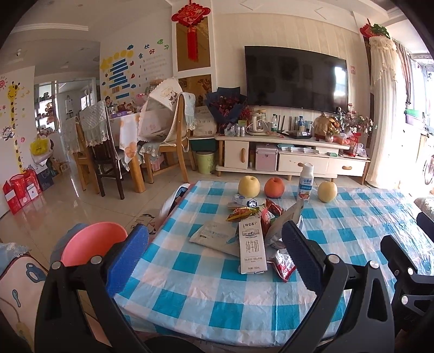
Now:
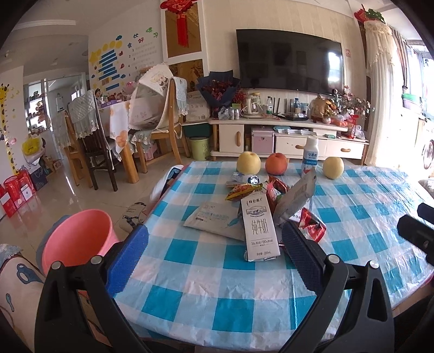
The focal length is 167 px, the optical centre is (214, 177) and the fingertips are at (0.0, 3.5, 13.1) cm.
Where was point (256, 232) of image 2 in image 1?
[249, 251]
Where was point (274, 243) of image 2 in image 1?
[263, 260]
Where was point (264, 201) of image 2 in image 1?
[257, 225]
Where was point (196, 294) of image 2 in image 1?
[198, 297]
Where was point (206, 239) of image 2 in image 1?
[208, 253]
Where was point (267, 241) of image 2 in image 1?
[257, 258]
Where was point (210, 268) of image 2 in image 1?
[210, 278]
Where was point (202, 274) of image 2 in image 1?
[203, 282]
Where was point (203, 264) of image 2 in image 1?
[204, 273]
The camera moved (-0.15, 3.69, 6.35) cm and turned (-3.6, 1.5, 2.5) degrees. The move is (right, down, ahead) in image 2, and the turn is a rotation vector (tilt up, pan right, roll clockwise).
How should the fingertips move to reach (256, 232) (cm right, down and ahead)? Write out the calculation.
Same point in image 1: (249, 251)
Lens distortion: small
Corrected for the turn = (249, 251) rotated by (3.6, -1.5, -2.5) degrees = (247, 237)
Disparity in x = 247 - 256 = -9 px, too small to triangulate
Estimated depth ~ 27.1 cm
Right of the camera ~ 7.3 cm
Down from the camera ~ 9.6 cm
Offset = (right, down, depth) - fingertips = (7.3, 9.6, 27.1) - (0.0, 3.5, 13.1) = (7.3, 6.1, 14.0) cm
Would the fingertips close on that exact spot? no
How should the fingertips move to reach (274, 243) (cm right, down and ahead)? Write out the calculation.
Same point in image 1: (263, 260)
Lens distortion: too large to triangulate
Estimated depth ~ 25.2 cm
Right of the camera ~ 10.1 cm
Down from the camera ~ 11.1 cm
Offset = (right, down, depth) - fingertips = (10.1, 11.1, 25.2) - (0.0, 3.5, 13.1) = (10.1, 7.6, 12.1) cm
Would the fingertips close on that exact spot? no
